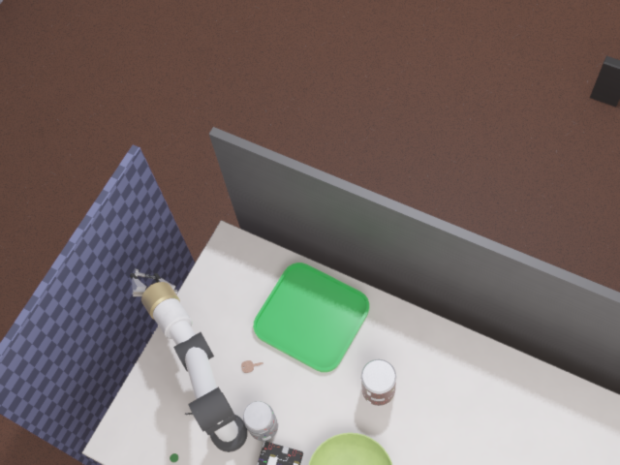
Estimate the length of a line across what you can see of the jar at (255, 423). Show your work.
True size ≈ 6.3 cm
Edge pixels: (246, 428), (274, 414)
Apparent size = sqrt((274 - 246)^2 + (428 - 414)^2) = 31 px
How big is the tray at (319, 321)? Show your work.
True size ≈ 22.0 cm
Edge pixels: (269, 293), (352, 339)
Apparent size = sqrt((352 - 269)^2 + (339 - 293)^2) = 95 px
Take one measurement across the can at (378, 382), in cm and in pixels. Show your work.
True size ≈ 7.0 cm
Edge pixels: (361, 382), (395, 382)
Apparent size = 395 - 361 = 34 px
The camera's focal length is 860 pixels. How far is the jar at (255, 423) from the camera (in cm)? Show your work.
Depth = focal length * true size / apparent size = 860 * 6.3 / 31 = 174.8 cm
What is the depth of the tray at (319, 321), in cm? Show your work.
Depth = focal length * true size / apparent size = 860 * 22.0 / 95 = 199.2 cm
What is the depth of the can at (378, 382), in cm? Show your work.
Depth = focal length * true size / apparent size = 860 * 7.0 / 34 = 177.1 cm
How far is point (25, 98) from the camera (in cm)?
315.1
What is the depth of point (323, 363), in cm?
192.1
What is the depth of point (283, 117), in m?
3.038
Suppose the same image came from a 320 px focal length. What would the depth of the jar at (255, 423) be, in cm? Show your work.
Depth = focal length * true size / apparent size = 320 * 6.3 / 31 = 65.0 cm
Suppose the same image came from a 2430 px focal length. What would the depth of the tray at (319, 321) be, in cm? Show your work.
Depth = focal length * true size / apparent size = 2430 * 22.0 / 95 = 562.7 cm
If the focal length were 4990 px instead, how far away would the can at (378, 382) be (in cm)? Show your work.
Depth = focal length * true size / apparent size = 4990 * 7.0 / 34 = 1027.4 cm
